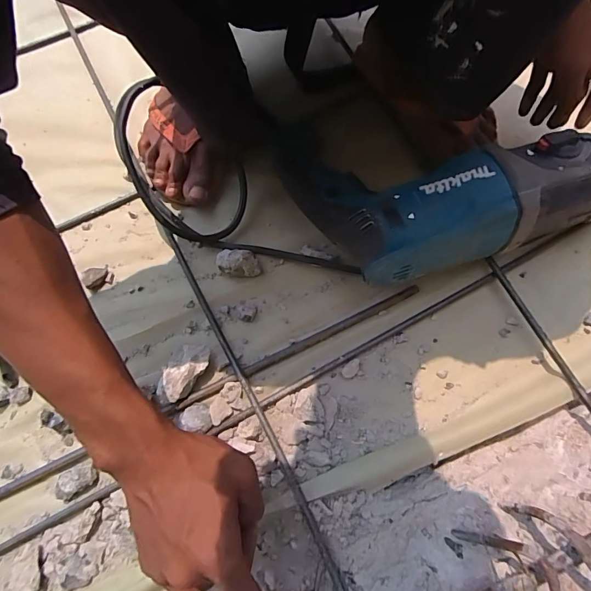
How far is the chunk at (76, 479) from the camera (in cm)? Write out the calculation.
Edges: (55, 495), (97, 470)
Actual size ≈ 4.3 cm
Size in pixels = √((97 − 55)² + (495 − 470)²) = 49 px
Focal length ≈ 400 px
Depth = focal length × actual size ÷ size in pixels = 400 × 4.3 ÷ 49 = 35.1 cm
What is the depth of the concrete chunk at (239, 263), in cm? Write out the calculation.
Edges: (215, 263), (260, 264)
Actual size ≈ 4.7 cm
Size in pixels = √((260 − 215)² + (264 − 263)²) = 45 px
Depth = focal length × actual size ÷ size in pixels = 400 × 4.7 ÷ 45 = 41.8 cm
